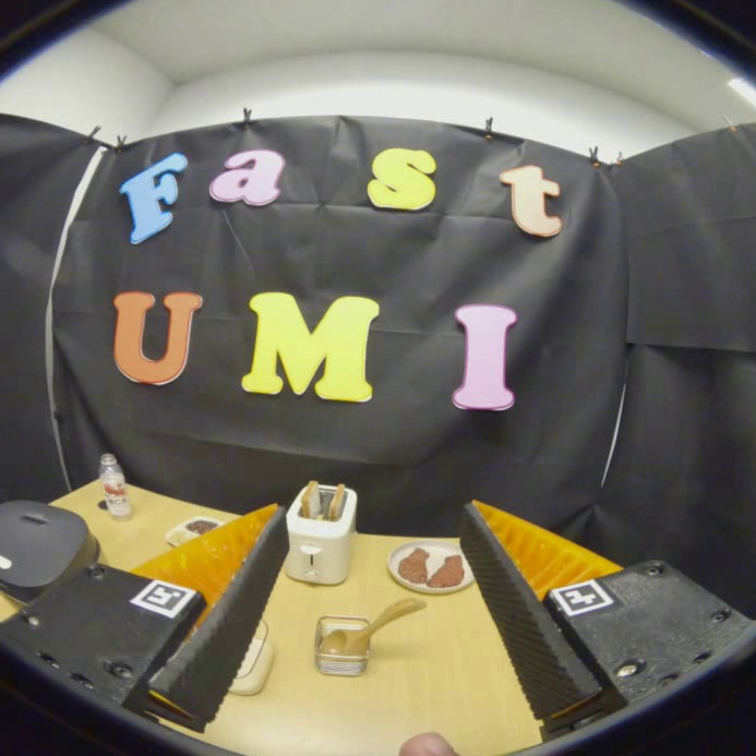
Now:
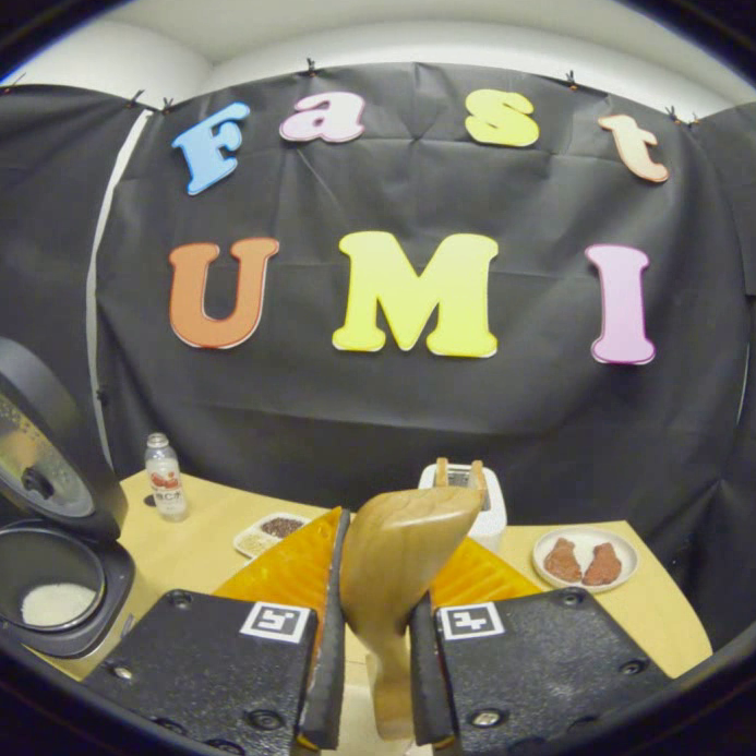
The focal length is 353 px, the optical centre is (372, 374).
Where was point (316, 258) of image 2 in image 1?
[231, 313]
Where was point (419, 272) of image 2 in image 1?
[311, 330]
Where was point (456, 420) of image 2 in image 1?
[340, 451]
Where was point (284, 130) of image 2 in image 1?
[213, 189]
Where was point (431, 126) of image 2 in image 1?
[337, 190]
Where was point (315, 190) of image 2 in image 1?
[234, 250]
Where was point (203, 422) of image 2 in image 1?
[142, 444]
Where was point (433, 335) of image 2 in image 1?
[320, 383]
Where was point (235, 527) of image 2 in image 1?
[167, 526]
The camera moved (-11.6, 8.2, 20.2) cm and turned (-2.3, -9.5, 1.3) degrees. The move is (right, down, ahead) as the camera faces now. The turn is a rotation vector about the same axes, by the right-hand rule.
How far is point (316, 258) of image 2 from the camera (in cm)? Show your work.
Match in image 1: (231, 313)
Lens distortion: too large to triangulate
Depth ≈ 78.3 cm
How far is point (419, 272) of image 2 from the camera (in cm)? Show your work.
Match in image 1: (311, 330)
Lens distortion: too large to triangulate
Depth ≈ 76.0 cm
